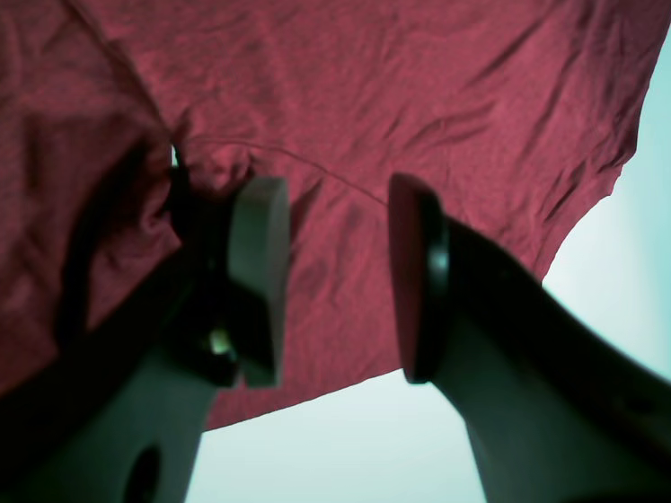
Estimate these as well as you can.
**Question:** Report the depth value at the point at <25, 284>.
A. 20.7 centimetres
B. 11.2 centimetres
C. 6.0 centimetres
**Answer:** A.

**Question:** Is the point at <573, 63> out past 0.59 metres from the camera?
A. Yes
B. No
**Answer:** B.

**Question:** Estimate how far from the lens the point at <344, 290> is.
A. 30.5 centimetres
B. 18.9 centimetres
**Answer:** A.

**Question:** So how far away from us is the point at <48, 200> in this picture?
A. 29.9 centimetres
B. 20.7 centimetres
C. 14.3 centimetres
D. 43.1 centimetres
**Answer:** B.

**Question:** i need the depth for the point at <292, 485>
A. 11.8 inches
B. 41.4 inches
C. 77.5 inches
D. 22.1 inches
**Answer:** A.

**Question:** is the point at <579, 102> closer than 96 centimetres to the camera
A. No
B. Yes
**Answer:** B.

